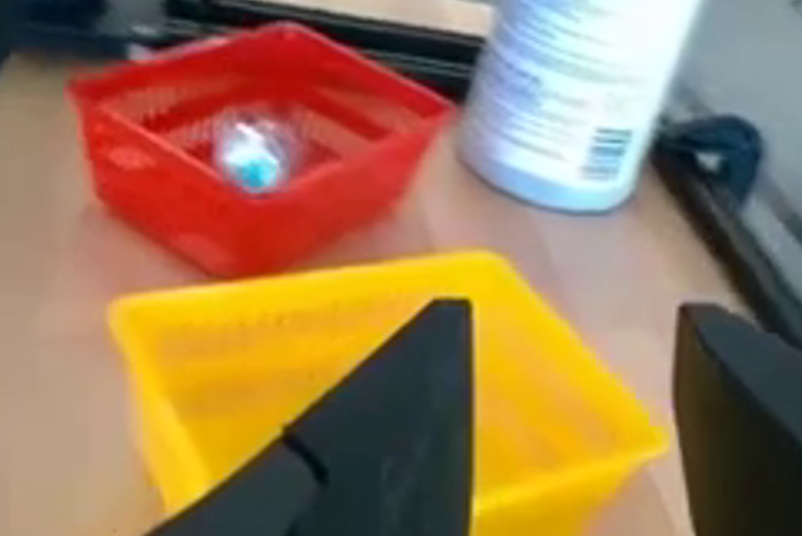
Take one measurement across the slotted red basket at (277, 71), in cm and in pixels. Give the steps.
Physical size ≈ 16.9 cm
Edges: (99, 191), (447, 104)
Size in the image = √((447 − 99)² + (191 − 104)²) = 359 px
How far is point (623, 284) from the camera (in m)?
0.55
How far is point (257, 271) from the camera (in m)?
0.47
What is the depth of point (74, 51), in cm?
59.9
